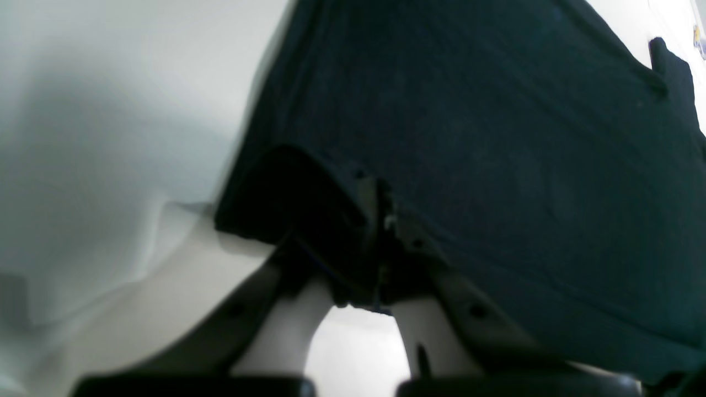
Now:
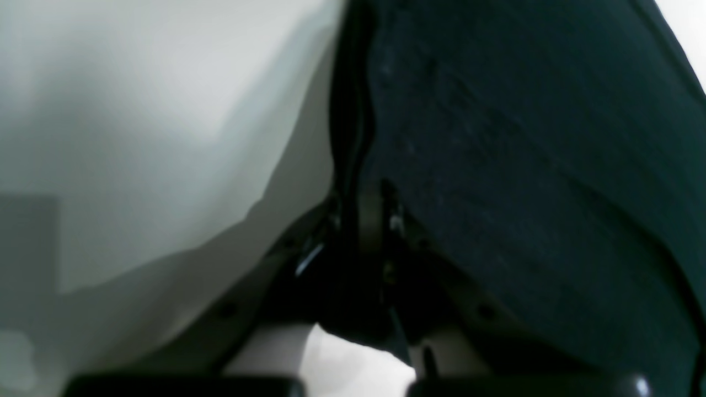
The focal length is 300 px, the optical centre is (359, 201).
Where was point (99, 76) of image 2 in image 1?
[98, 38]
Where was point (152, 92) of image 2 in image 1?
[135, 48]
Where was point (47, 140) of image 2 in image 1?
[63, 78]
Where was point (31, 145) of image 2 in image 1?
[52, 80]
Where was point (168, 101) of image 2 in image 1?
[147, 55]
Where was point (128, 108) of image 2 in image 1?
[118, 59]
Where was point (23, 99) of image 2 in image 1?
[46, 51]
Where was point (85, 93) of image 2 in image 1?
[89, 48]
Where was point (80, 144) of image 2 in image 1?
[86, 81]
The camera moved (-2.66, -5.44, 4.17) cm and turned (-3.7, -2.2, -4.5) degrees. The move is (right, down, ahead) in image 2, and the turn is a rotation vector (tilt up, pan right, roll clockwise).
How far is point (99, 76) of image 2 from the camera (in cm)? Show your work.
Same point in image 1: (98, 38)
Lens distortion: small
Corrected for the turn = (98, 38) rotated by (3.7, 2.2, 4.5) degrees = (122, -2)
Shift in y = -2 - 76 = -78 px
Pixels from centre = -2 - 201 = -203 px
Depth = (focal length * move down - pixels from centre * move ahead) / shift = (300 * (-5.44) - (-203) * 4.17) / (-78) = (-1632 - (-846.51)) / (-78) = -785.49 / (-78) = 10.1 cm
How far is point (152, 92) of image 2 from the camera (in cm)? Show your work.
Same point in image 1: (135, 48)
Lens distortion: small
Corrected for the turn = (135, 48) rotated by (3.7, 2.2, 4.5) degrees = (158, 10)
Shift in y = 10 - 92 = -82 px
Pixels from centre = 10 - 201 = -191 px
Depth = (focal length * move down - pixels from centre * move ahead) / shift = (300 * (-5.44) - (-191) * 4.17) / (-82) = (-1632 - (-796.47)) / (-82) = -835.53 / (-82) = 10.2 cm
